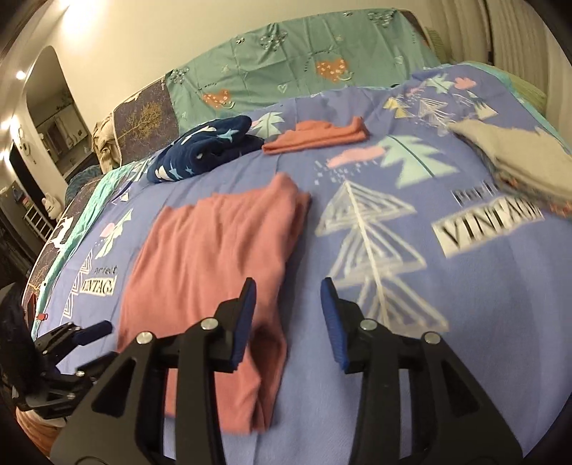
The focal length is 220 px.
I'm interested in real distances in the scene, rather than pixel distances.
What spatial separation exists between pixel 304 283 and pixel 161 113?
1326mm

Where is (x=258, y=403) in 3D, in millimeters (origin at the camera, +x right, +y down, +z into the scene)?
(-21, 131, 122)

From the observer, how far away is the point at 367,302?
0.16 metres

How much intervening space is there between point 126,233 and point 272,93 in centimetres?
88.6

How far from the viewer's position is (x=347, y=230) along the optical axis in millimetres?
211

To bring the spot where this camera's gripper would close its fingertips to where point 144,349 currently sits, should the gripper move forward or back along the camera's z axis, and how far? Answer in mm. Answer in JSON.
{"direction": "back", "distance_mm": 74}

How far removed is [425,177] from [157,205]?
46.7 centimetres

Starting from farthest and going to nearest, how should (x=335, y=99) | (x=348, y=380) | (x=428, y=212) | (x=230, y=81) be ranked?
1. (x=230, y=81)
2. (x=335, y=99)
3. (x=428, y=212)
4. (x=348, y=380)

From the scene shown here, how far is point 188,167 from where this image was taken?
439 millimetres

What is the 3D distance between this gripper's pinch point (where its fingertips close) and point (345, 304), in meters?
0.04

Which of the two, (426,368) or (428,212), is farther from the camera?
(428,212)

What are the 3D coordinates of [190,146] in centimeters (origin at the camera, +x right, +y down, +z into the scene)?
(-21.6, -17.7, 43.5)

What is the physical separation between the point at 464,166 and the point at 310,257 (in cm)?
21.9

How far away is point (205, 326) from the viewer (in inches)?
2.89

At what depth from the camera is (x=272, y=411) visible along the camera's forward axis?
0.12m

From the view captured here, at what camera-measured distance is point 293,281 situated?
197 mm

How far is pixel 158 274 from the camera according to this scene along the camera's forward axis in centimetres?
22.1

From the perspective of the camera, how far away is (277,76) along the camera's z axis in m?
0.87

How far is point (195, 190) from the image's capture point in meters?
0.38

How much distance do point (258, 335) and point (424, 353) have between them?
0.13 metres

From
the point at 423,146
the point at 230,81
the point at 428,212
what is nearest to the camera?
the point at 428,212

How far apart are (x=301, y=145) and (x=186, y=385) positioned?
1.229ft

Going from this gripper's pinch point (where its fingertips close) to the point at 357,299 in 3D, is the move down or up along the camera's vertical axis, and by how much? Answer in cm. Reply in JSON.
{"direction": "down", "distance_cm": 2.3}

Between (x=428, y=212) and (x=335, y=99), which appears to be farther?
(x=335, y=99)

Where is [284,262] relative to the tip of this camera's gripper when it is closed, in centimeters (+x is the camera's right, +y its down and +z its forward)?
(-0.3, -0.3, 6.5)

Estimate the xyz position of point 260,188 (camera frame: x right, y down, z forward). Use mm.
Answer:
(-37, -52, 307)

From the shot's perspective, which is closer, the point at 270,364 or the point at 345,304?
the point at 345,304
